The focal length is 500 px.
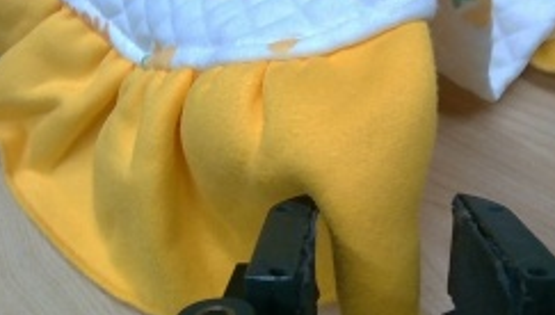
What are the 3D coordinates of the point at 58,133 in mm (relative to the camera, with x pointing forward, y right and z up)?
(188, -77, 8)

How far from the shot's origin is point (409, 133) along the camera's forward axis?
0.091 metres

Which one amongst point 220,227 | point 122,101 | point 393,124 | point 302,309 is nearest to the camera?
point 302,309

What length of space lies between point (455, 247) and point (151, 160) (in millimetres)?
88

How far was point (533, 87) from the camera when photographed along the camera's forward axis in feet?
0.553

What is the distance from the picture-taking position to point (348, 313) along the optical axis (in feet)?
0.309

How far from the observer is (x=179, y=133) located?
5.62 inches

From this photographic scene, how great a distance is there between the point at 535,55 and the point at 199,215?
0.129 m

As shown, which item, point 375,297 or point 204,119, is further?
point 204,119

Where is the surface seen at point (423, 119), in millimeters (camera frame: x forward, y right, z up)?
(98, 30, 8)

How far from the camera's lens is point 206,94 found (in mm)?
120

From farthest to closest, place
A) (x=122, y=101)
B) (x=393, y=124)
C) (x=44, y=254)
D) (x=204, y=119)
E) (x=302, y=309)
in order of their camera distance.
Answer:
(x=44, y=254) → (x=122, y=101) → (x=204, y=119) → (x=393, y=124) → (x=302, y=309)

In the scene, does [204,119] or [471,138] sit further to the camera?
[471,138]

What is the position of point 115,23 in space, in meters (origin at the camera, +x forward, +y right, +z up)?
(0.177, -0.053, 0.044)

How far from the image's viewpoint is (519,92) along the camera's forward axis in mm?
169

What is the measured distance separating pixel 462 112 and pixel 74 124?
0.136 meters

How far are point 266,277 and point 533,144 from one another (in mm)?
122

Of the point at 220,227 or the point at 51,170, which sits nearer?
the point at 220,227

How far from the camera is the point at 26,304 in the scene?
17.0 centimetres

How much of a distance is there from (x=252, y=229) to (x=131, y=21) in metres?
0.088

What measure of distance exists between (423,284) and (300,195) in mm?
62

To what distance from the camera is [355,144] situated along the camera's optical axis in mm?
90

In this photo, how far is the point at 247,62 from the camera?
0.394 feet
